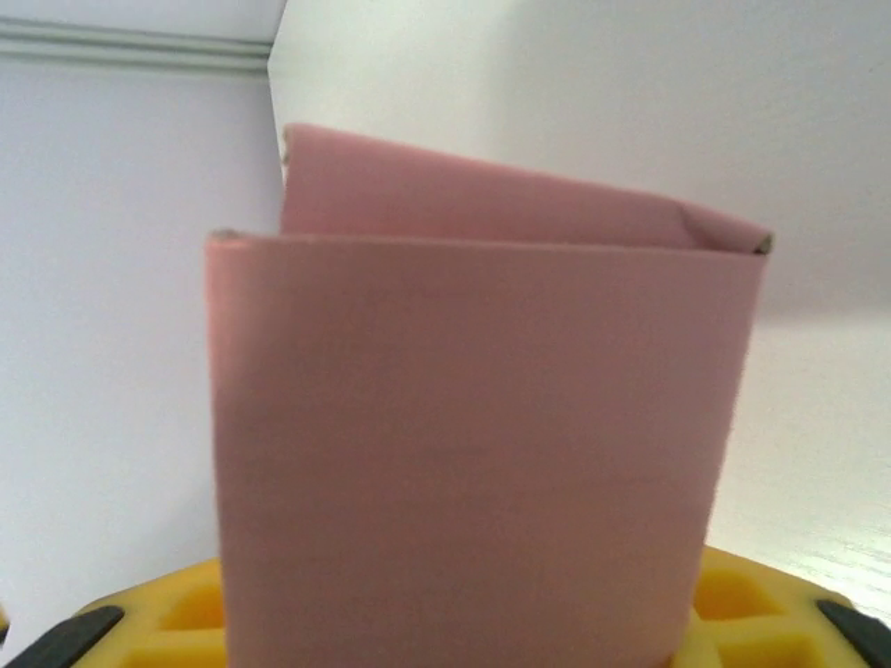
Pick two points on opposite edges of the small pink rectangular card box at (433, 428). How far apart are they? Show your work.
Actual span ≈ 4.8 cm
Edges: (213, 384), (714, 486)
Span in pixels = √((714 − 213)² + (486 − 384)²) = 511 px
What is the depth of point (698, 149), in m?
0.159
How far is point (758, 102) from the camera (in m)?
0.141
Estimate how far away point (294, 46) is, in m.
0.558
